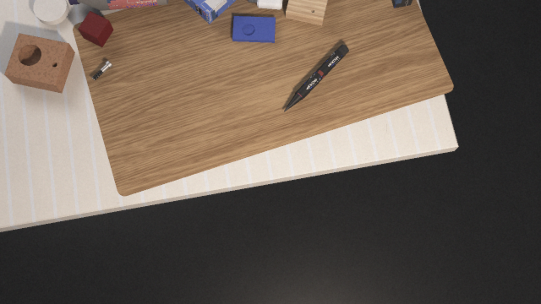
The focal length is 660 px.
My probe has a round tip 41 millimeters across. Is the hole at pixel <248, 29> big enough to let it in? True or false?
False

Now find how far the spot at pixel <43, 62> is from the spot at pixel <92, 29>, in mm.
93 millimeters

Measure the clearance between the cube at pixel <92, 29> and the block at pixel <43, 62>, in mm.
28 millimeters

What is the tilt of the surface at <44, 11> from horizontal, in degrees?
0°

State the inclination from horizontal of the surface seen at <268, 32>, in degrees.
0°

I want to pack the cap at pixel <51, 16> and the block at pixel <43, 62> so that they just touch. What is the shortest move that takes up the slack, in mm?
38 millimeters

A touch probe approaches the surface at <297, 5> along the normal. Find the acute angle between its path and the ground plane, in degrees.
90°

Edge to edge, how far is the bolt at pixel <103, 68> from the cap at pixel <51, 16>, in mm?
110 millimeters

